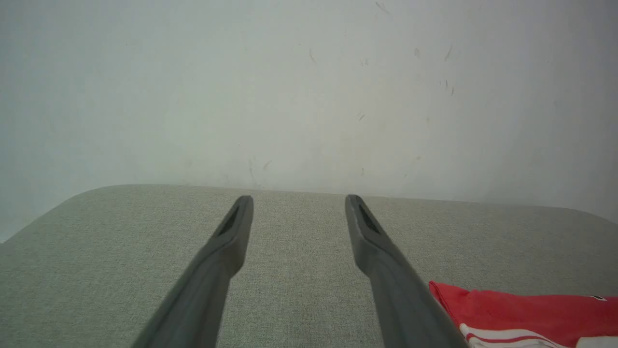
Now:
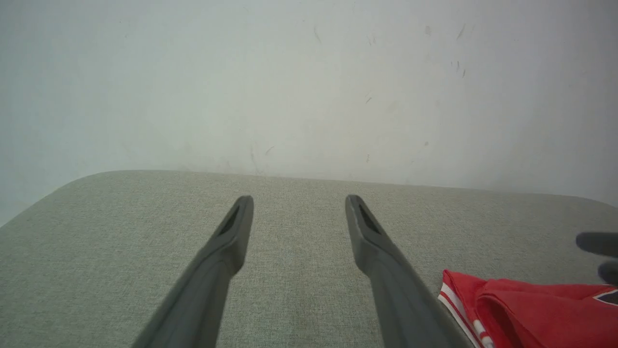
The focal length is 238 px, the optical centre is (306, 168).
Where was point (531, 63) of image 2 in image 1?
[517, 81]
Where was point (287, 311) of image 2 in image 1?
[281, 321]
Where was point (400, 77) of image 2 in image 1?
[392, 95]
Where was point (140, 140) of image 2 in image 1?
[142, 155]
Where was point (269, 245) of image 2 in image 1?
[265, 257]
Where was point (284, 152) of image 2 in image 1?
[281, 167]
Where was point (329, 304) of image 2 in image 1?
[321, 314]
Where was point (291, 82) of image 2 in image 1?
[288, 100]
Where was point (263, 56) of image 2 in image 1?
[262, 77]
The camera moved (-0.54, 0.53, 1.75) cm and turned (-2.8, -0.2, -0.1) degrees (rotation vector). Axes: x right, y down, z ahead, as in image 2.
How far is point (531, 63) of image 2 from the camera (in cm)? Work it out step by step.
Match in image 1: (517, 81)
Lens distortion: too large to triangulate
Depth by eye: about 44.7 cm
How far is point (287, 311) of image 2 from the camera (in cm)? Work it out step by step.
Match in image 1: (281, 321)
Lens distortion: small
Without the rotation = (281, 321) rotated by (2.8, 0.2, 0.1) degrees = (282, 305)
Parallax in y = 305 - 311 = -6 px, too small to triangulate
Depth by eye: about 18.9 cm
